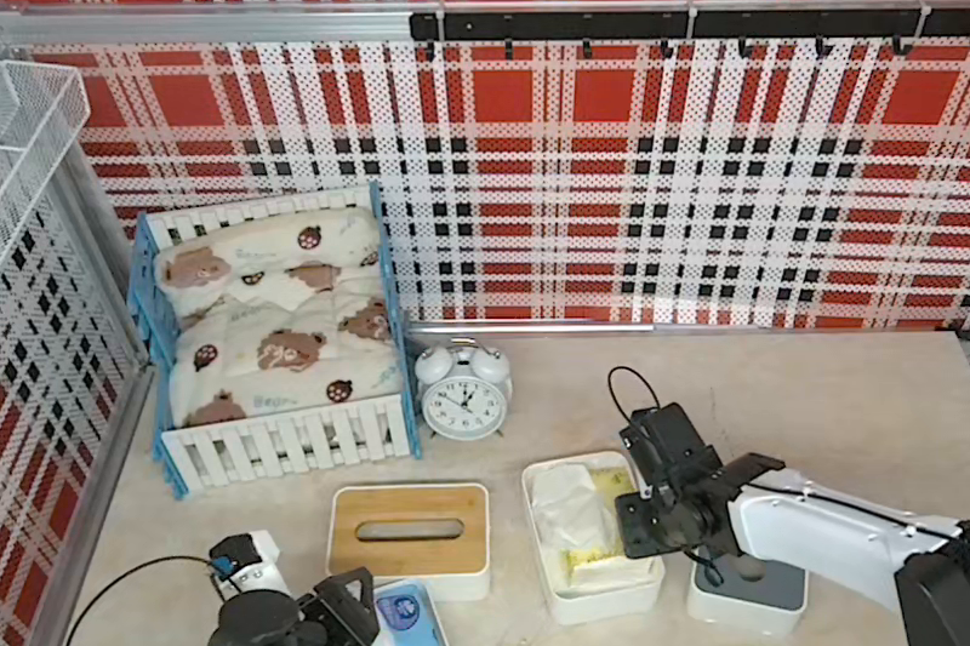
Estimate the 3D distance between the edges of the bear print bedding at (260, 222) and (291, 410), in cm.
24.0
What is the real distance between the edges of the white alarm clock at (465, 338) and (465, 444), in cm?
13.7
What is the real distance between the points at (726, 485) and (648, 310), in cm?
60.4
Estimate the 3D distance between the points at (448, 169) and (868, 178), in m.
0.524
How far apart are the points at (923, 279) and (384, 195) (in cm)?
73.1
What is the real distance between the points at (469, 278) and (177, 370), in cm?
40.7
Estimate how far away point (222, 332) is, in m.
1.115
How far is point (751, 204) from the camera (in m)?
1.144
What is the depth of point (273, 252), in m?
1.103
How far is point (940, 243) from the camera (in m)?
1.166
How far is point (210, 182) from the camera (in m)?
1.121
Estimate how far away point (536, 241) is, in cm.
119.8
